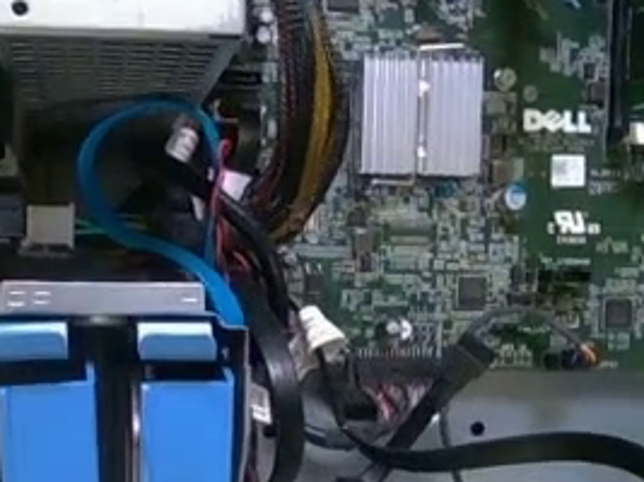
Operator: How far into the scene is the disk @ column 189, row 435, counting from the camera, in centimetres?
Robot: Maybe 20.3 centimetres.
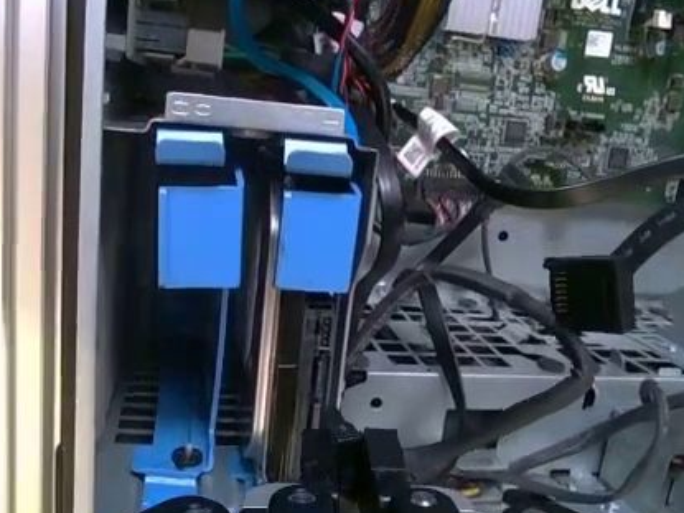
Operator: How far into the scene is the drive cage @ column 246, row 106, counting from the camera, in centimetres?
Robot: Maybe 15.6 centimetres.
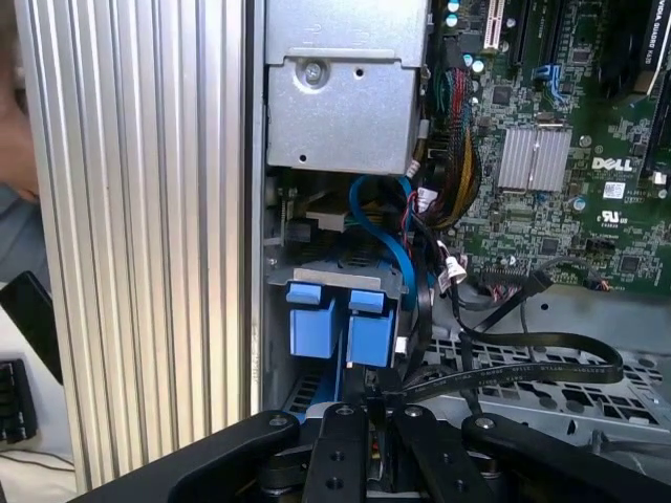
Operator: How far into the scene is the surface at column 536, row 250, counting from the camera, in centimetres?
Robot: Maybe 31.4 centimetres.
